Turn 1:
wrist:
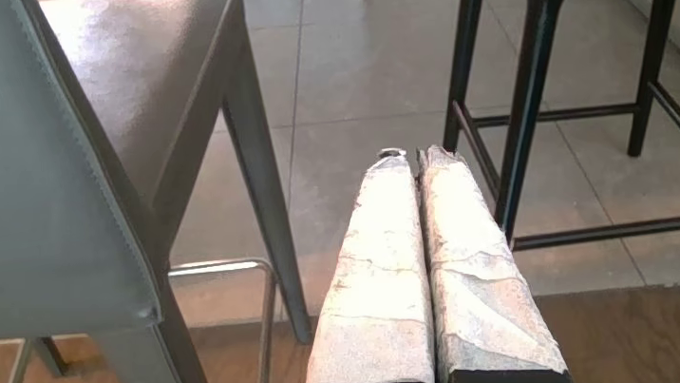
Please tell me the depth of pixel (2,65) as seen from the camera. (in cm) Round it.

Roughly 25 cm.

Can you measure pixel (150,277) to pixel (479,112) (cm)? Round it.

About 130 cm apart.

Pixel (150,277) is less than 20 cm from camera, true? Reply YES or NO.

NO

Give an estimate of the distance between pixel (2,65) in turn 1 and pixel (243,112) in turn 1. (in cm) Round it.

46 cm

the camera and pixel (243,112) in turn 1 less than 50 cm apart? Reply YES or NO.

NO

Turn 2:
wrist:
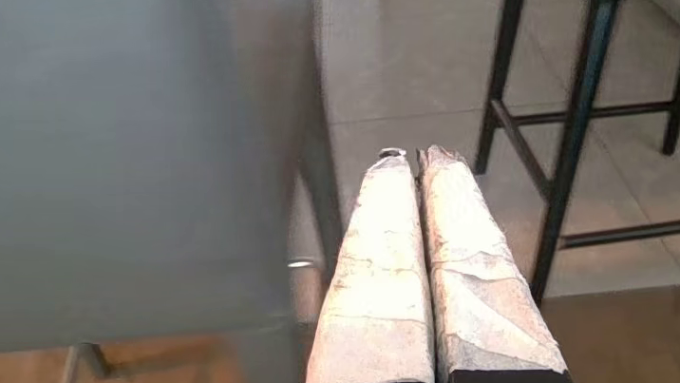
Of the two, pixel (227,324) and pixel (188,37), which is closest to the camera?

The closer one is pixel (188,37).

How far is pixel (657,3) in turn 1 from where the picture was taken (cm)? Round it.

Approximately 108 cm.

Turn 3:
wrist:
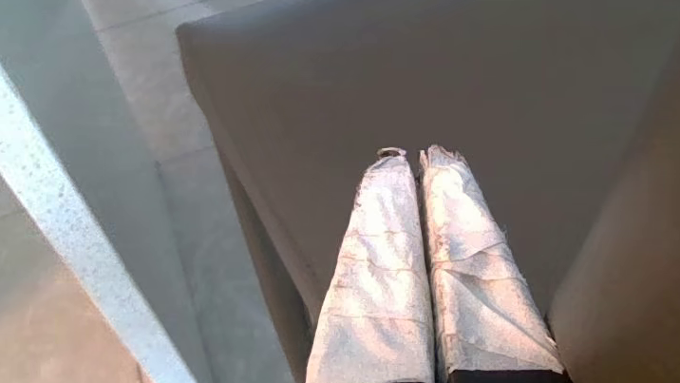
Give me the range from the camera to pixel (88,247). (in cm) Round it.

Depth: 55 cm.

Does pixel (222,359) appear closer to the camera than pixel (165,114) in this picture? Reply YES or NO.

YES

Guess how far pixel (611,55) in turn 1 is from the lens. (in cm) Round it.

About 168 cm from the camera.

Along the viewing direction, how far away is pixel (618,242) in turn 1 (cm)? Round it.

Somewhere near 112 cm.

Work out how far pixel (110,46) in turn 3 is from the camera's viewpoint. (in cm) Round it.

Pixel (110,46) in turn 3 sits about 164 cm away.

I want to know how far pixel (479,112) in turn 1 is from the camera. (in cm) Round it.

That's 152 cm.

